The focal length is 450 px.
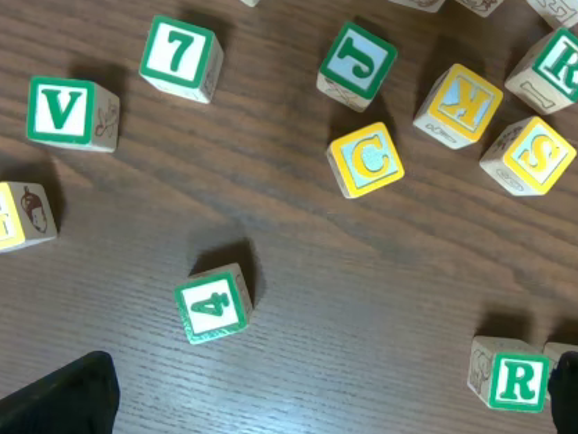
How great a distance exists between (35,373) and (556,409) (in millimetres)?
260

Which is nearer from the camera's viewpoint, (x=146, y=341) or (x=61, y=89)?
(x=61, y=89)

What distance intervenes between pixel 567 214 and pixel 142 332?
0.25 meters

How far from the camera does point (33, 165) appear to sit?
25.4cm

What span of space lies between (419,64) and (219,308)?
0.559ft

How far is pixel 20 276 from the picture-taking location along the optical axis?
256 mm

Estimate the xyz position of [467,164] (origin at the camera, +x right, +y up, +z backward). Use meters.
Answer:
(0.102, 0.030, -0.248)

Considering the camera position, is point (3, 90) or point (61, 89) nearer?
point (61, 89)

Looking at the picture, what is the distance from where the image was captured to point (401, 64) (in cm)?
24.8

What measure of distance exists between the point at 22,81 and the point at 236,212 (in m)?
0.13

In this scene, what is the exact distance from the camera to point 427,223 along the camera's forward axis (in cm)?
25.0

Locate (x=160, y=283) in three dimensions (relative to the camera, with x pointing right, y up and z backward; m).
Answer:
(-0.070, -0.037, -0.254)

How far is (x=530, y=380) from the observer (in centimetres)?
22.0

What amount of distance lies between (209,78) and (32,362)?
18.1 centimetres

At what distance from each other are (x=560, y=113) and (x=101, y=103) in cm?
24.9

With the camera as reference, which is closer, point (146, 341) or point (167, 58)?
point (167, 58)

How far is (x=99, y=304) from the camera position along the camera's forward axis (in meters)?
0.26

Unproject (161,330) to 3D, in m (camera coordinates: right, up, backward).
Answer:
(-0.070, -0.063, -0.255)

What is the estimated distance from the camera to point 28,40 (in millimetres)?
253

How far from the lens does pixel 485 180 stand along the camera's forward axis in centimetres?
24.8

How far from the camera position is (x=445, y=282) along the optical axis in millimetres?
250
